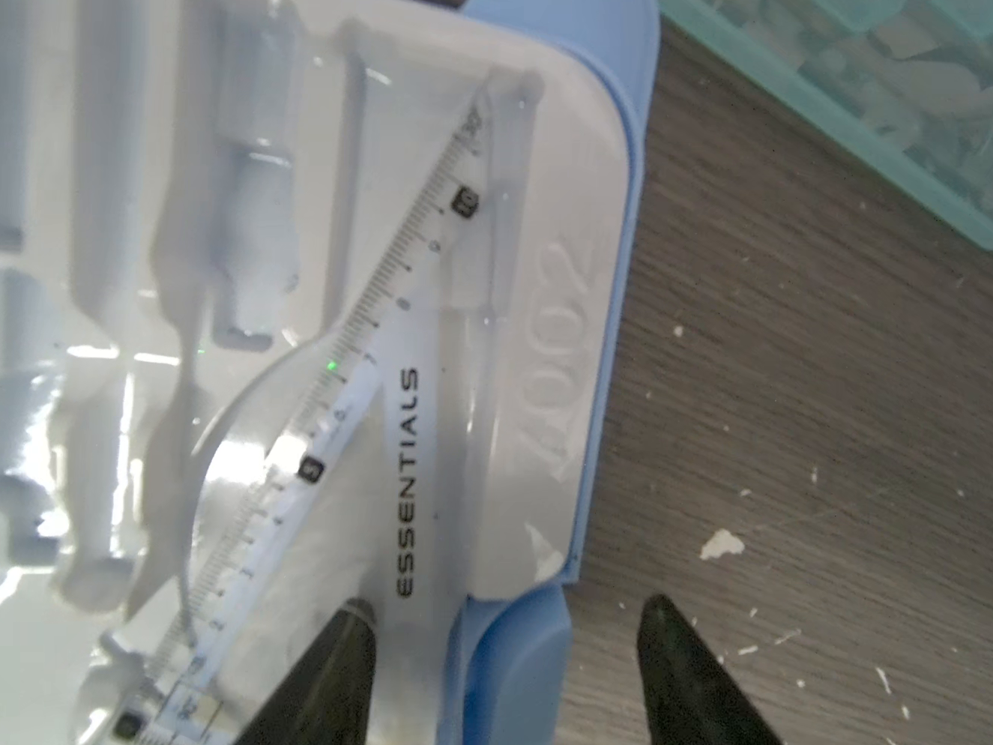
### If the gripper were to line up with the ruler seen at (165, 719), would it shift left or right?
It's left for the ruler seen at (165, 719).

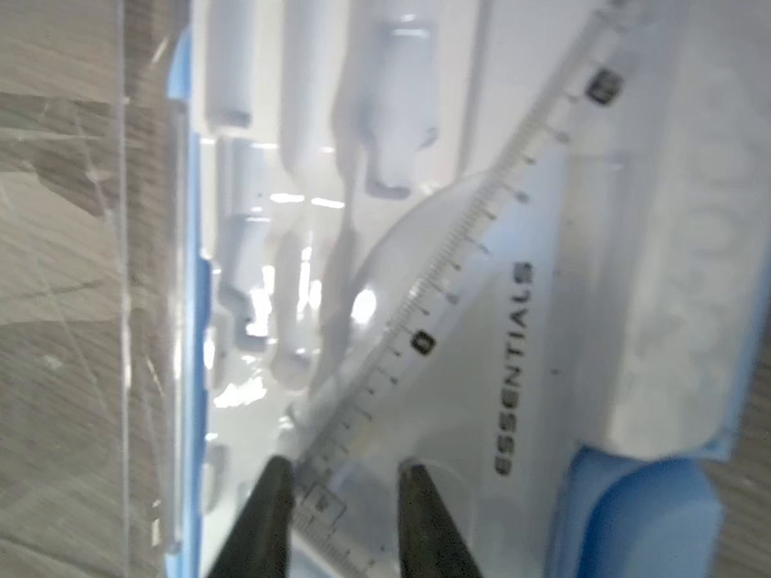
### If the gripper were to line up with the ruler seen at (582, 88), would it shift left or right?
It's right for the ruler seen at (582, 88).

